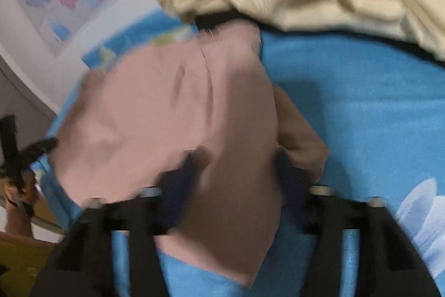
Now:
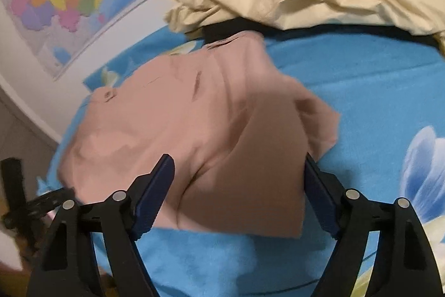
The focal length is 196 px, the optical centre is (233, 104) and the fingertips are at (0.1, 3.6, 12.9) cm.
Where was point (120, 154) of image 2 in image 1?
[98, 149]
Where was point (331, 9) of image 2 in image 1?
[343, 12]
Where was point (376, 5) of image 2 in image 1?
[399, 14]
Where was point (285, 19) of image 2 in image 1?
[286, 18]
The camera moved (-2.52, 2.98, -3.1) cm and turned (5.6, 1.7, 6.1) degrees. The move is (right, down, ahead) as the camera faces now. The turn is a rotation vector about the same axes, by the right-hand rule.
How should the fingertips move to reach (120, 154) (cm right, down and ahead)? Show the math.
Match in image 1: (98, 149)
Lens distortion: too large to triangulate
Depth ≈ 21.1 cm
Right of the camera ≈ -14.1 cm
Down from the camera ≈ 6.3 cm
From the fingertips = (right, down, depth) − fingertips = (-14.1, 6.3, 21.1) − (0.1, 3.6, 12.9) = (-14.2, 2.7, 8.2) cm
Between the fingers? no
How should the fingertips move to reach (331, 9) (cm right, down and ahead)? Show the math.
Match in image 1: (343, 12)
Lens distortion: too large to triangulate
Depth ≈ 18.2 cm
Right of the camera ≈ 11.1 cm
Down from the camera ≈ -10.7 cm
From the fingertips = (right, down, depth) − fingertips = (11.1, -10.7, 18.2) − (0.1, 3.6, 12.9) = (11.0, -14.3, 5.3) cm
Between the fingers? no
